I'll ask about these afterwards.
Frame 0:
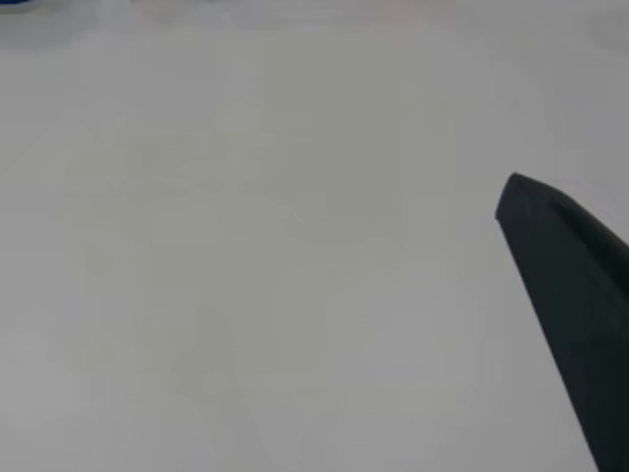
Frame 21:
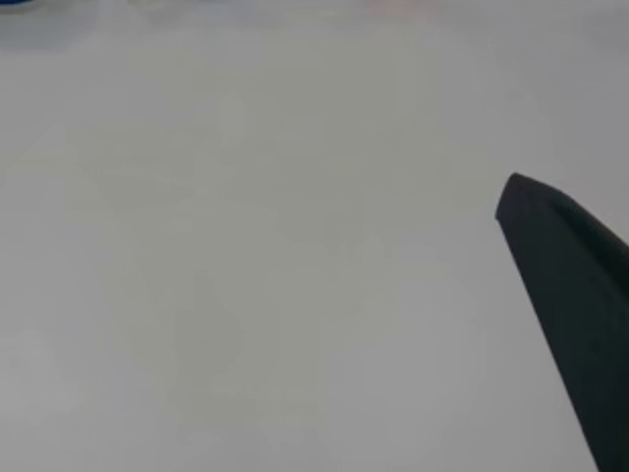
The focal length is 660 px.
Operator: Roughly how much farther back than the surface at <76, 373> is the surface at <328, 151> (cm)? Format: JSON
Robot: {"result_cm": 12}
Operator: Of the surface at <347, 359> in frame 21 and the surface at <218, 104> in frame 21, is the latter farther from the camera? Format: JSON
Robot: {"result": true}
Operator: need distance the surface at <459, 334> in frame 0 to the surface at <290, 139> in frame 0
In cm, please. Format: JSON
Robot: {"result_cm": 15}
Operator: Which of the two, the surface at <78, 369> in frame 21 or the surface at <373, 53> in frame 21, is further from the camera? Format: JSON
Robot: {"result": "surface at <373, 53> in frame 21"}
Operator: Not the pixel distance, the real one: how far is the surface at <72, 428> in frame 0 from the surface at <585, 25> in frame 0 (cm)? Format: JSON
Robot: {"result_cm": 45}
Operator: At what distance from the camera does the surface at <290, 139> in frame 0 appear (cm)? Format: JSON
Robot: {"result_cm": 38}
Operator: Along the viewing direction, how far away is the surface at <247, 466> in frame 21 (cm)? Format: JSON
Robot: {"result_cm": 24}
